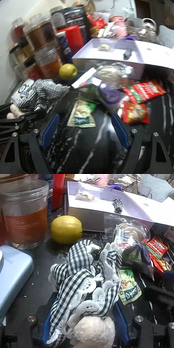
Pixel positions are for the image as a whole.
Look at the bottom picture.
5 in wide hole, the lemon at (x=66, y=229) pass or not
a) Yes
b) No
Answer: a
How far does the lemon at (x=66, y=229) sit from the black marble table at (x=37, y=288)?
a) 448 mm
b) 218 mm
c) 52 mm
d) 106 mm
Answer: d
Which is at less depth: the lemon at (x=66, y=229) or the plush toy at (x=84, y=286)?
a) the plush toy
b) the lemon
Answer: a
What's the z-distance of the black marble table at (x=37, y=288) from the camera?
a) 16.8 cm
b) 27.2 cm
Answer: a
